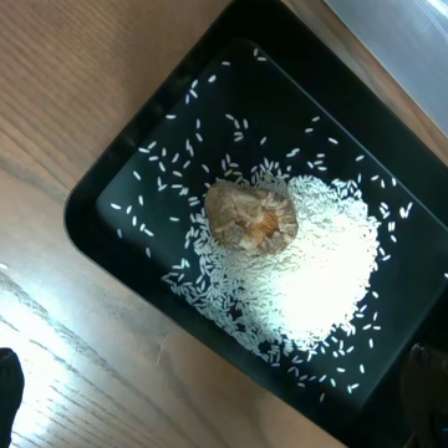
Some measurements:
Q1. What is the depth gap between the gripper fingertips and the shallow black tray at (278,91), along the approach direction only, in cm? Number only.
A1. 22.0

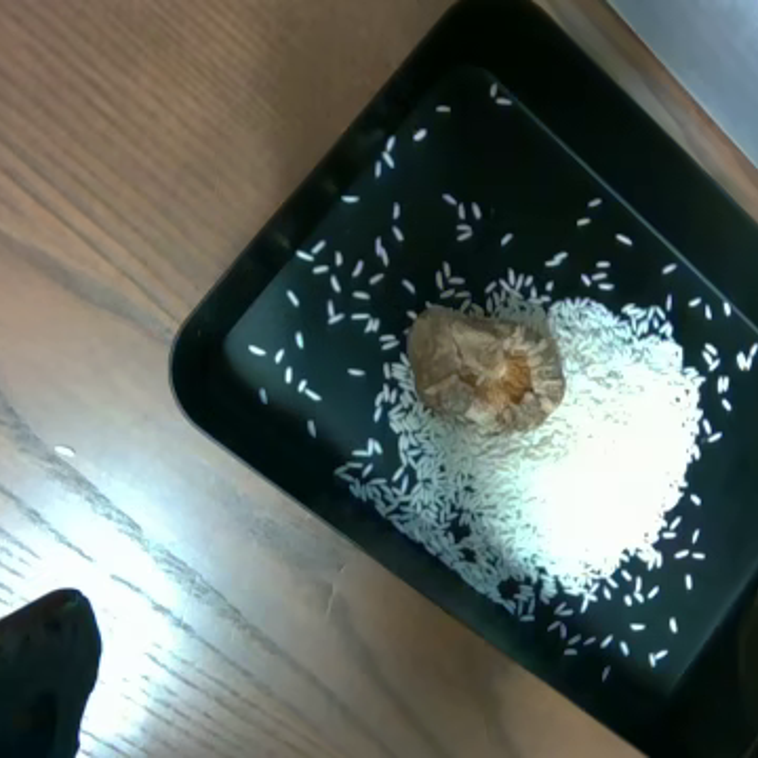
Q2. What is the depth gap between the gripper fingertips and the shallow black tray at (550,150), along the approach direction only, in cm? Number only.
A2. 22.3

